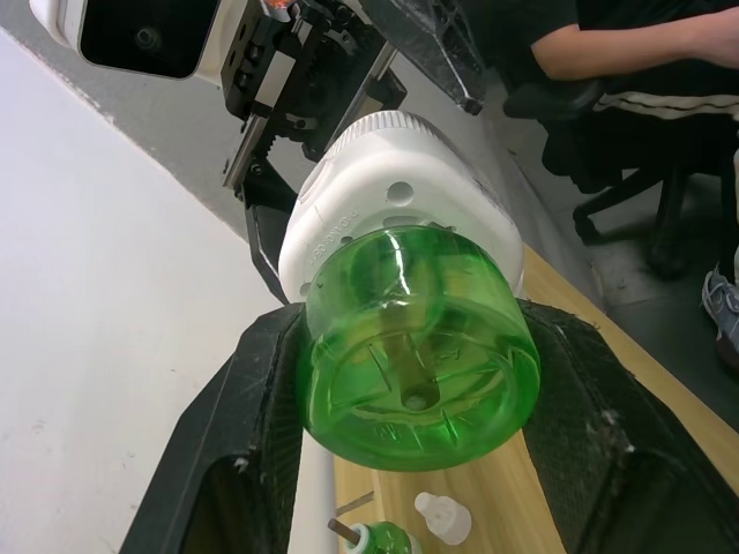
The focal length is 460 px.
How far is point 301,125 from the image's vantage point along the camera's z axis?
0.161m

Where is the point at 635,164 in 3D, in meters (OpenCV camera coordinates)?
(0.510, -0.211, 0.860)

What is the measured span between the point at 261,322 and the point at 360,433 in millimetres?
27

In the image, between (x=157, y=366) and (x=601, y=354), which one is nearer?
(x=601, y=354)

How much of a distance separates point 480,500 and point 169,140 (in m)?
0.601

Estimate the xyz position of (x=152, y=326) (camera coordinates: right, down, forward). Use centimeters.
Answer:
(-19.7, 4.6, 41.3)

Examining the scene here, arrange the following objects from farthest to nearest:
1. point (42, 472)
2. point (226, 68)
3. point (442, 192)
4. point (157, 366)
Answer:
point (157, 366), point (42, 472), point (226, 68), point (442, 192)

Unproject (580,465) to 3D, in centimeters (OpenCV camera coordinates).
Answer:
(3.1, 2.8, 6.7)

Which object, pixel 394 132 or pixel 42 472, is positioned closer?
pixel 394 132

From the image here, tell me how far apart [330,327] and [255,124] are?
0.340ft

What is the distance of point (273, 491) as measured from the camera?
0.063 meters

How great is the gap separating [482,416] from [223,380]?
0.145ft

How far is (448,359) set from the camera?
0.246 ft

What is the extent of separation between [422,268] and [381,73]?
0.297 feet

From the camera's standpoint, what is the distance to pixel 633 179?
929mm

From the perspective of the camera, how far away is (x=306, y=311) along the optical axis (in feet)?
0.290

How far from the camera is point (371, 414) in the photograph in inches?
3.12

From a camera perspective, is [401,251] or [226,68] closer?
[401,251]

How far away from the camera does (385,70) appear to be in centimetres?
14.5

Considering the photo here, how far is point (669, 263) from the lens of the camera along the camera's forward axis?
3.056 feet

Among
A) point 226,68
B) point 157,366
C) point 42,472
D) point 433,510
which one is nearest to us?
point 226,68

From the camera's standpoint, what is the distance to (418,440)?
0.270 ft
